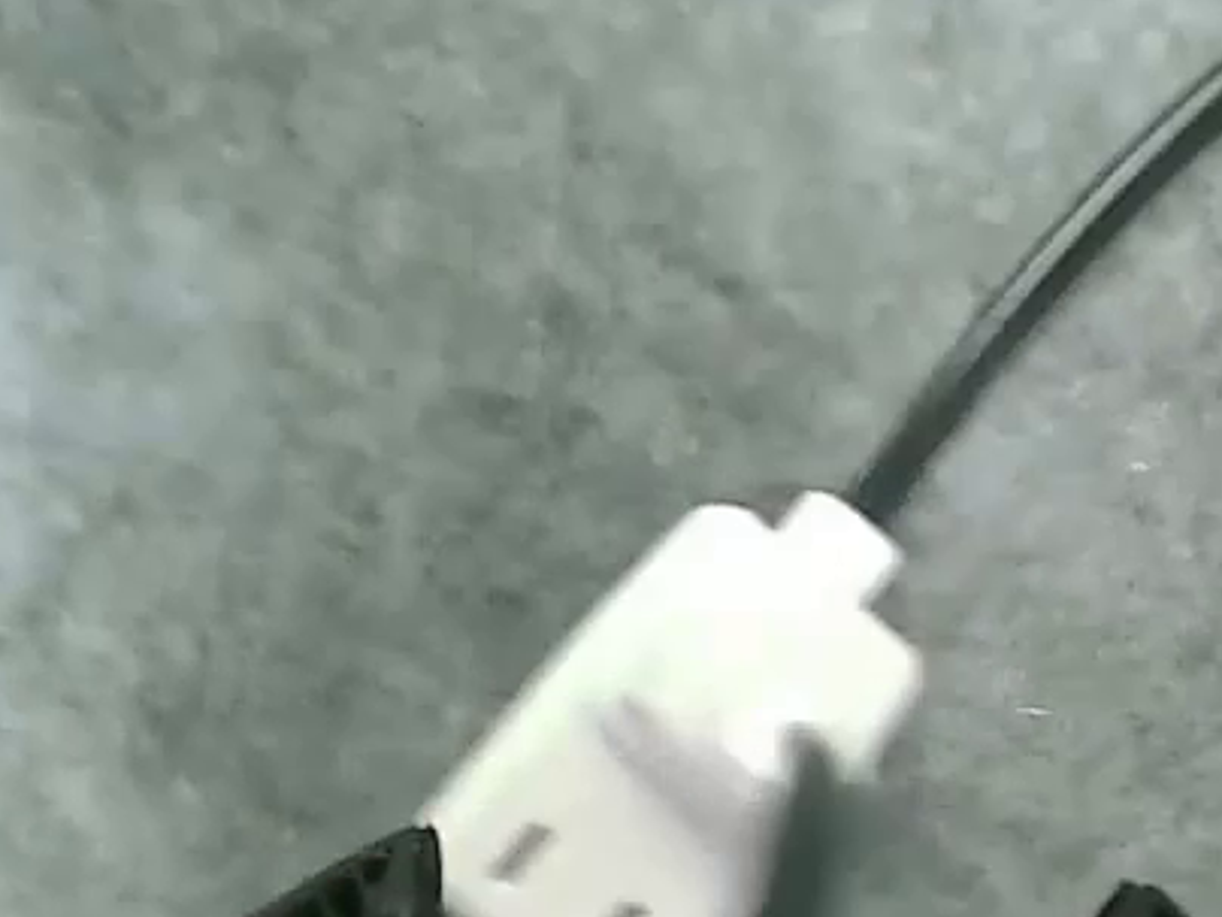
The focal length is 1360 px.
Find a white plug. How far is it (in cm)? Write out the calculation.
Pixel: (603, 818)
Edge pixels: (566, 641), (772, 810)
Apparent size = sqrt((772 - 566)^2 + (810 - 641)^2) = 266 px
True size: about 2.7 cm
Distance from the camera = focal length * true size / apparent size = 1360 * 2.7 / 266 = 13.8 cm
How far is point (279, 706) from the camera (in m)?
0.156
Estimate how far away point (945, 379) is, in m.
0.146
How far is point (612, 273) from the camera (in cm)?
14.7
